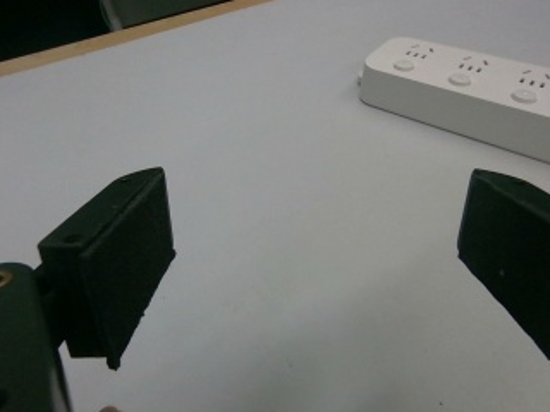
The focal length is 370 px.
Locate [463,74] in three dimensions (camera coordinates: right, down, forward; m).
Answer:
(0.138, -0.096, 0.267)

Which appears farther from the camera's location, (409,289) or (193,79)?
(193,79)

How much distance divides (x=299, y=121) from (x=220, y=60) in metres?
0.14

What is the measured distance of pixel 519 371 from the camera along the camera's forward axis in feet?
0.51

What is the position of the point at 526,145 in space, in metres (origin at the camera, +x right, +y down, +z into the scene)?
(0.170, -0.041, 0.244)

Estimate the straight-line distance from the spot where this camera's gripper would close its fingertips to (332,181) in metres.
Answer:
0.14

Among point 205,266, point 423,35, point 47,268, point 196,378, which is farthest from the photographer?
point 423,35

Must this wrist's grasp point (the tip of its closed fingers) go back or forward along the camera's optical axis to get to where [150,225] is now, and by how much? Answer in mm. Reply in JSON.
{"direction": "back", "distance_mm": 22}

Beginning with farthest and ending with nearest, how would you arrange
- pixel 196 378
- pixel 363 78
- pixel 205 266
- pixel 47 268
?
pixel 363 78 > pixel 205 266 > pixel 196 378 > pixel 47 268

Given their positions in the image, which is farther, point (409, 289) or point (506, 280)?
point (409, 289)

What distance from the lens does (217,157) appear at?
0.28 m

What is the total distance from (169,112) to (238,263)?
180mm

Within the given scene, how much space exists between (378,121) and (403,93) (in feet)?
0.09

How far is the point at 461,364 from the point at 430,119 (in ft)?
0.61

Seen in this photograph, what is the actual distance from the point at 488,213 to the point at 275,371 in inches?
4.58

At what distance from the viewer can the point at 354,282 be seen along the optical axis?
0.19m

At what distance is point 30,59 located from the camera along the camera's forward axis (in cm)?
43.3

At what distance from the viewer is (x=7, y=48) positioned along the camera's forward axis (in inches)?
64.21

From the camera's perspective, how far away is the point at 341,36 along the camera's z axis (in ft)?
1.37

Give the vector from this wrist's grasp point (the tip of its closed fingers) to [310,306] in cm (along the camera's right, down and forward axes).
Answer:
(0.4, 4.8, 7.5)

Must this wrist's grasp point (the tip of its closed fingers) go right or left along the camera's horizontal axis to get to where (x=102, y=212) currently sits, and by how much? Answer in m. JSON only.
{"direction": "left", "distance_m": 0.051}

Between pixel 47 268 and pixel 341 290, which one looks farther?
pixel 341 290

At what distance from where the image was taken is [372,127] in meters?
0.29

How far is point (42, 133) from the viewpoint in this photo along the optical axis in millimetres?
321

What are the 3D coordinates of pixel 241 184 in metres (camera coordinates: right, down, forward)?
(-0.022, -0.015, 0.254)

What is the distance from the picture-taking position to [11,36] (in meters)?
1.60

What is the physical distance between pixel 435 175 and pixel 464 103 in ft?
0.19
